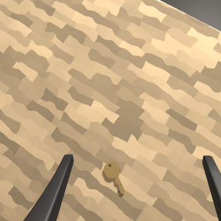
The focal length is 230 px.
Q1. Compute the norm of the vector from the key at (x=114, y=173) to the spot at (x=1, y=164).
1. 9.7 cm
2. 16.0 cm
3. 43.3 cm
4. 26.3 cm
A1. 2

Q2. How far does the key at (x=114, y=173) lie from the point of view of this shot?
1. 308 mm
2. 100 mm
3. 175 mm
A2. 1

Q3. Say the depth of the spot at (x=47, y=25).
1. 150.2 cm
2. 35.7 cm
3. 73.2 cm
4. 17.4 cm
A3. 2

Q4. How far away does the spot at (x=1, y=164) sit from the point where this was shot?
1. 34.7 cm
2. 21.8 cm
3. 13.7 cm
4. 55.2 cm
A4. 1

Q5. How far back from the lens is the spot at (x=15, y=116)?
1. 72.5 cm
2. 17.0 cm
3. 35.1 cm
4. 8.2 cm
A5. 3

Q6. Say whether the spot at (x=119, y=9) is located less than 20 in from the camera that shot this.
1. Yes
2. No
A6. 1

